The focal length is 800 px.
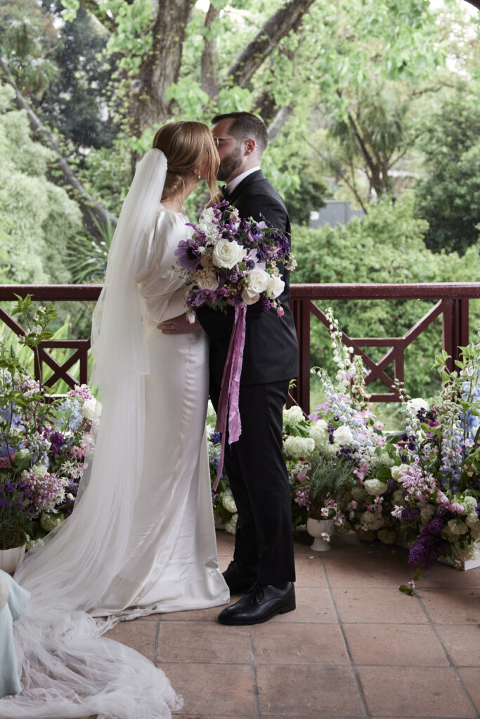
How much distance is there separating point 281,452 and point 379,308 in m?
8.31

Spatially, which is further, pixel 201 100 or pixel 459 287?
pixel 201 100

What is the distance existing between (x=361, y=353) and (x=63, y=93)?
10.3 metres

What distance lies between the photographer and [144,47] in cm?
1055

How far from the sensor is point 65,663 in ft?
8.05

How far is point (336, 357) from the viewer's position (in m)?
3.74

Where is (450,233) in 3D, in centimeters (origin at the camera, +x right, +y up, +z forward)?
(333, 200, 1273)

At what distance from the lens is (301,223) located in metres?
12.9

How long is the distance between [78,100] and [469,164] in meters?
6.25

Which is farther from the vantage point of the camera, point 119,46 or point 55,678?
point 119,46

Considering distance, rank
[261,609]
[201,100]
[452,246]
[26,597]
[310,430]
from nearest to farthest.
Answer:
[26,597] → [261,609] → [310,430] → [201,100] → [452,246]

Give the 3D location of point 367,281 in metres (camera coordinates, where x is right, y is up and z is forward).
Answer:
(1.83, 1.13, 11.56)

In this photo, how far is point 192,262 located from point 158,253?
0.62 ft

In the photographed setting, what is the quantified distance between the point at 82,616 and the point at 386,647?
1.02 meters

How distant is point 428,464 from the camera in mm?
3332

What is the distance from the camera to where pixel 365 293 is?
409 cm

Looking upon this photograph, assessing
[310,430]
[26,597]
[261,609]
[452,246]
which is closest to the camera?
[26,597]

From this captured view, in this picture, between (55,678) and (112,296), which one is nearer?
(55,678)

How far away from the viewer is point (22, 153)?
38.1 feet

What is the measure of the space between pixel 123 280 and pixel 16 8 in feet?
36.3

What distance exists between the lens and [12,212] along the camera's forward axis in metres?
11.0

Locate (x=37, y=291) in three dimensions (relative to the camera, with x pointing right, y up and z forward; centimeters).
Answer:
(-103, 35, 407)

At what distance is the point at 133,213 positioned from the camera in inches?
109
